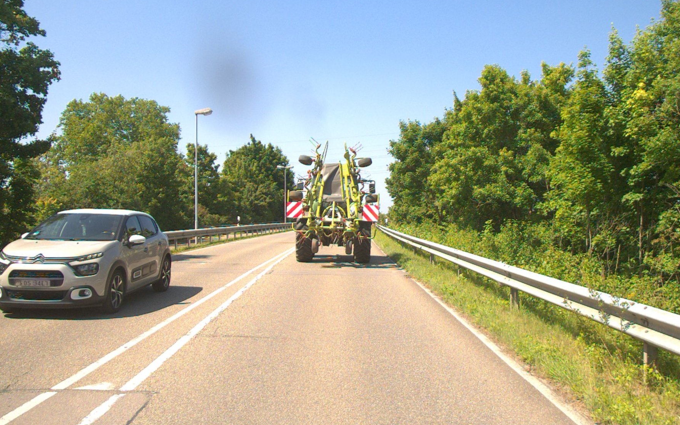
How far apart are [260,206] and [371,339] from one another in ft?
227

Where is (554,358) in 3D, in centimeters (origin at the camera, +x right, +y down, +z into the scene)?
(207, 135, 599)

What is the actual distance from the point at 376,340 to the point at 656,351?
3.12 metres

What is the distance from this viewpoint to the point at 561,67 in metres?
26.5

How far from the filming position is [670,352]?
538cm

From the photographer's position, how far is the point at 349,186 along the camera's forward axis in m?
17.2

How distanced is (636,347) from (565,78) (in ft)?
76.2

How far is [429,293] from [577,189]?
9.27m

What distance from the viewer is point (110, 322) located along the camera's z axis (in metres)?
8.37

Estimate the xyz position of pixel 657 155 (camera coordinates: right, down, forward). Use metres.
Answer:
(7.65, -1.30, 14.88)

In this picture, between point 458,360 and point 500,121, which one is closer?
point 458,360

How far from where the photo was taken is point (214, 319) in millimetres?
8707

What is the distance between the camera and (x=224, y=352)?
6692 millimetres

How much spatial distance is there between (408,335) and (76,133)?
247ft

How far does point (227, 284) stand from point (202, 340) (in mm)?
5562

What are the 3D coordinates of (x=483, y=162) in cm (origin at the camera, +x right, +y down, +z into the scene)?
(632, -210, 2732)

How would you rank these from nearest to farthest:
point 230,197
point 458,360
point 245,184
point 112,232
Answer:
point 458,360 → point 112,232 → point 230,197 → point 245,184

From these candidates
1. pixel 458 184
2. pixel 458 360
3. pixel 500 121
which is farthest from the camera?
pixel 458 184

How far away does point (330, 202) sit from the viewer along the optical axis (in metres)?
17.4

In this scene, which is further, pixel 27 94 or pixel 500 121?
pixel 500 121

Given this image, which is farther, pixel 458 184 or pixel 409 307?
pixel 458 184

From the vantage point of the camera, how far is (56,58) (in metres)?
19.9

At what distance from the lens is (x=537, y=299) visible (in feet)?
31.0
